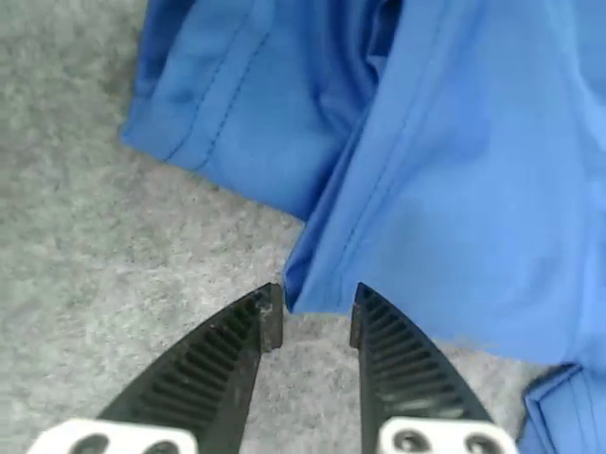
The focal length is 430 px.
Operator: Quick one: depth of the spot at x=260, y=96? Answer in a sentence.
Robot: The spot at x=260, y=96 sits about 12.2 cm away.
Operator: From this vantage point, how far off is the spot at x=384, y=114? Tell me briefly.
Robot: 12.2 cm.
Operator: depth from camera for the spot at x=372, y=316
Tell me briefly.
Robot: 11.4 cm, roughly.
